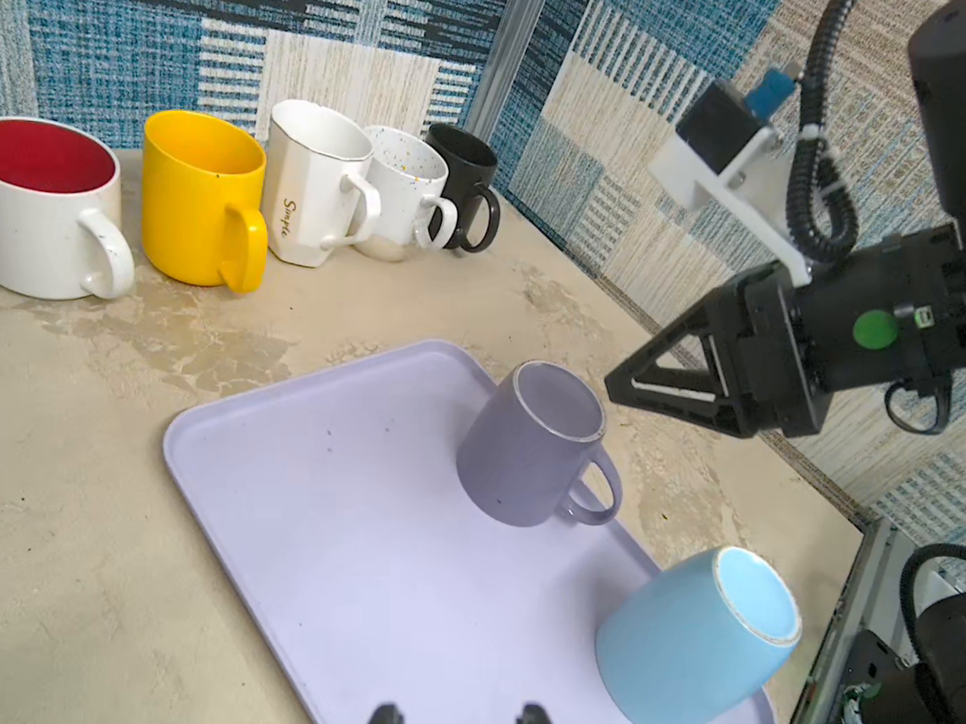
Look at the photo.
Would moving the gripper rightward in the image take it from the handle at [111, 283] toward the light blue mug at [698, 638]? yes
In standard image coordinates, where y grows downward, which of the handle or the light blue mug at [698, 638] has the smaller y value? the handle
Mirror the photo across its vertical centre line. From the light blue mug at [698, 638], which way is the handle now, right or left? right
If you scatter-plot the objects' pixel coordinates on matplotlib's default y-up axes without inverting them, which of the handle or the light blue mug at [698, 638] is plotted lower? the handle
